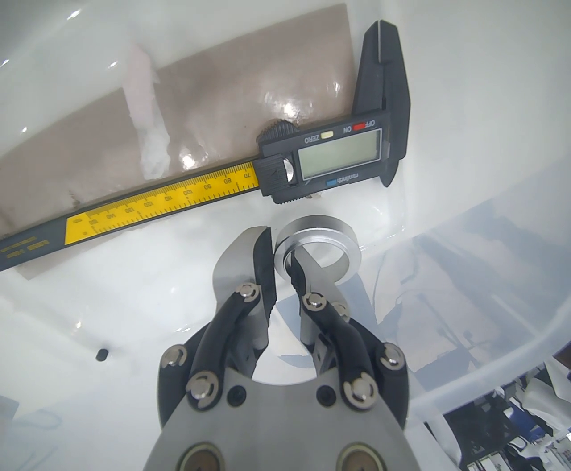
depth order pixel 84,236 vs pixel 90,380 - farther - pixel 90,380
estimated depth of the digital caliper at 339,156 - 10 centimetres
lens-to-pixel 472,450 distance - 119 centimetres
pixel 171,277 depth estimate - 14 centimetres
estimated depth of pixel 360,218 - 14 centimetres
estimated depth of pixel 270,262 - 12 centimetres
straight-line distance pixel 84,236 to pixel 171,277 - 5 centimetres
